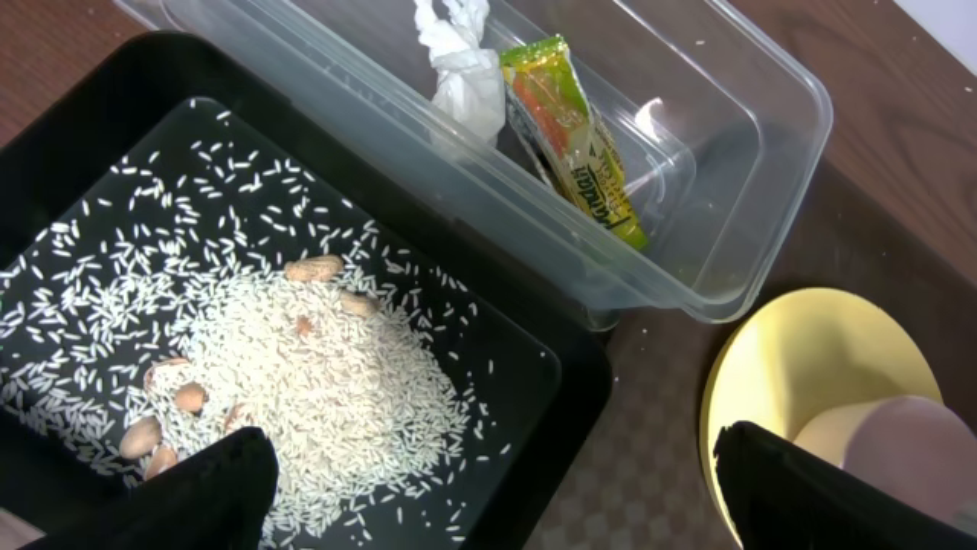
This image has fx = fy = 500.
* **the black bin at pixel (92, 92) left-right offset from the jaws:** Left: 16.9 cm
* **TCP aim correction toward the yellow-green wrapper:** Right: 4.6 cm, up: 1.9 cm
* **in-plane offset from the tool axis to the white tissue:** Left: 1.5 cm, up: 5.6 cm
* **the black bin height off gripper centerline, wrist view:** Up: 5.1 cm
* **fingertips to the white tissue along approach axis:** 20.3 cm
